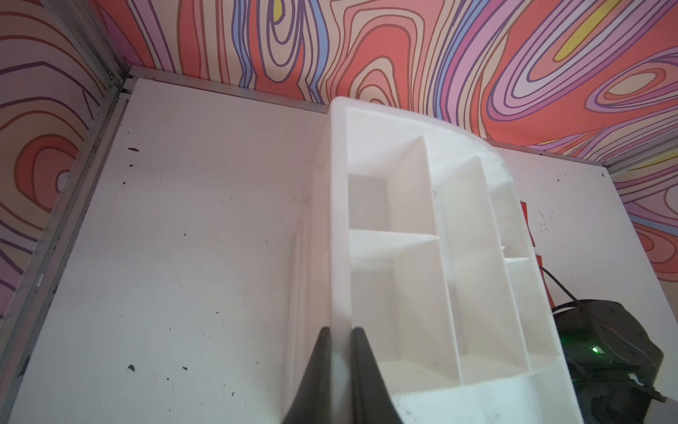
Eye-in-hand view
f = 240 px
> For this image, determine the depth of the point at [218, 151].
0.384 meters.
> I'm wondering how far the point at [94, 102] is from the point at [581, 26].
0.795 meters.
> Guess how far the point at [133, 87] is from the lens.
0.390 meters.
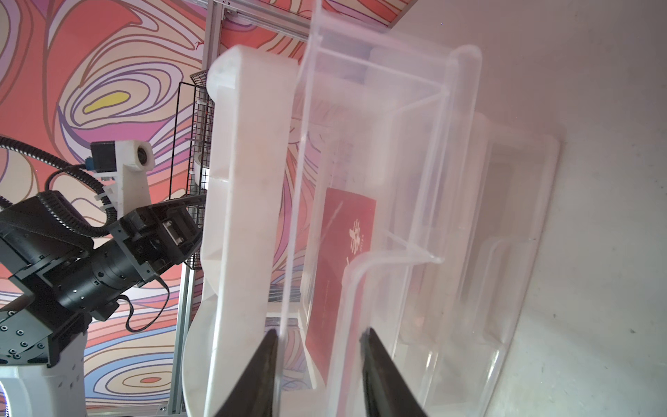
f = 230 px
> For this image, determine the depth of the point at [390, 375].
0.069 meters.
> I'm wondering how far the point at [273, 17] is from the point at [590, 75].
0.609 meters.
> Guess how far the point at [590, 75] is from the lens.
0.164 meters.
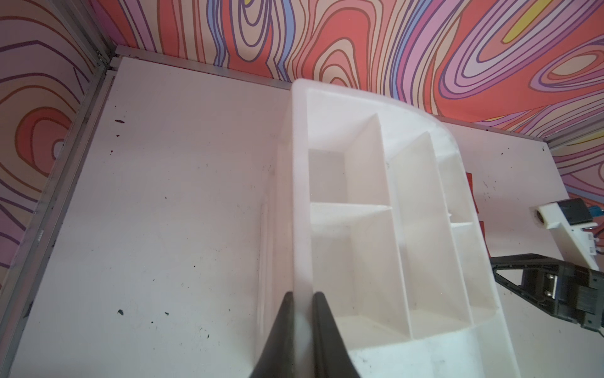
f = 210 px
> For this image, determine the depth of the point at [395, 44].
0.414 meters.
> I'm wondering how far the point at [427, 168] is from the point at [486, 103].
0.559 meters.
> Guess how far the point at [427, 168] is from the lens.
0.173 meters.
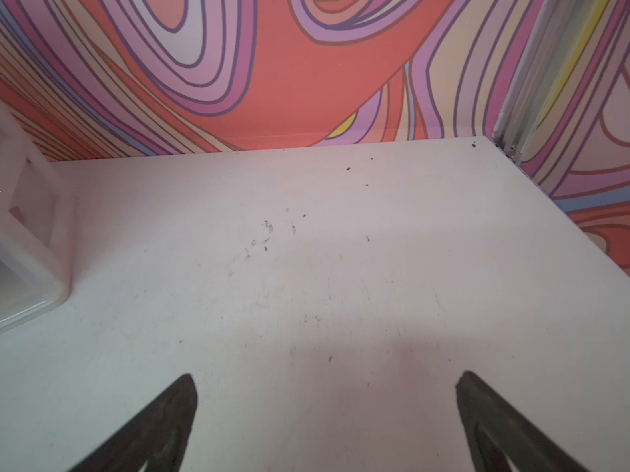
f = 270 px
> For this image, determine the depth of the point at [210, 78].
0.371 meters.
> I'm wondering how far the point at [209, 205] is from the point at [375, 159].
0.212 meters.
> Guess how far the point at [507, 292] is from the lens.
0.204 meters.
